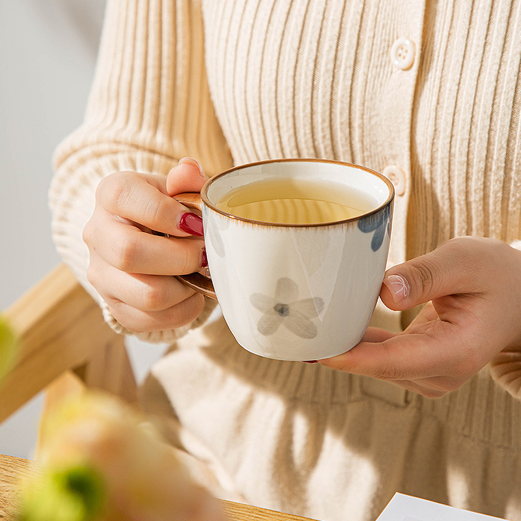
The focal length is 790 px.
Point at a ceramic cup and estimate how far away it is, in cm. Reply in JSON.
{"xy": [295, 262], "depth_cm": 35.2}
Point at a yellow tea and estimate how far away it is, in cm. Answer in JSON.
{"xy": [295, 202], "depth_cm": 41.2}
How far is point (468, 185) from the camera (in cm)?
52.5
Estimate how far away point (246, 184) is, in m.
0.407
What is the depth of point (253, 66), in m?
0.563
